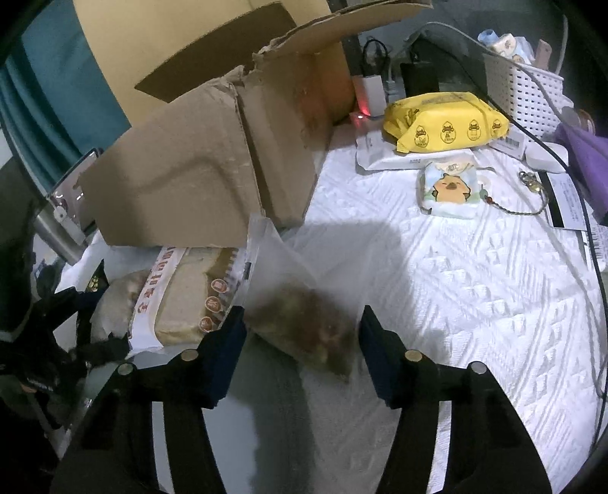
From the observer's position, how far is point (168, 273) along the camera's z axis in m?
0.166

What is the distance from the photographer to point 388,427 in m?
0.082

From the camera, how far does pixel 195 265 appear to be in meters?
0.168

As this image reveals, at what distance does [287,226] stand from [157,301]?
0.119 meters

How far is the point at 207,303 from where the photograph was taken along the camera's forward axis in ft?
0.445

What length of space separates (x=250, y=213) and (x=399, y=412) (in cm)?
14.2

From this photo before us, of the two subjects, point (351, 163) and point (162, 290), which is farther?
point (351, 163)

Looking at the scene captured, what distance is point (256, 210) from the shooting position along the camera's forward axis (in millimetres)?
144

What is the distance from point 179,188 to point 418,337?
182 millimetres

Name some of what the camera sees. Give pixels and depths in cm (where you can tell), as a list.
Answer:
- open cardboard box [213,160]: 13.1 cm
- white basket [524,91]
- white quilted cover [475,304]: 10.6 cm
- small tissue pack [450,188]: 15.6 cm
- keychain [533,187]
- yellow duck-print pack [445,118]: 15.4 cm

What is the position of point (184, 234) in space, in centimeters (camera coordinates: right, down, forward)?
(-9.4, -1.1, 17.4)

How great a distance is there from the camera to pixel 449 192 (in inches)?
6.04

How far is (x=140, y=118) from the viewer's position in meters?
0.343

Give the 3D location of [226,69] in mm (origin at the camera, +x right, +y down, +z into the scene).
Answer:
(-111, -267, 261)

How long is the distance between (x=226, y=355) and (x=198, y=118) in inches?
5.11

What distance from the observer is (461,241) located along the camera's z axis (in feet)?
0.448

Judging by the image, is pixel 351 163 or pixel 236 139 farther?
pixel 351 163

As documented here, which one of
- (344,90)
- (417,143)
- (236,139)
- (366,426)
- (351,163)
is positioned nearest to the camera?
(366,426)
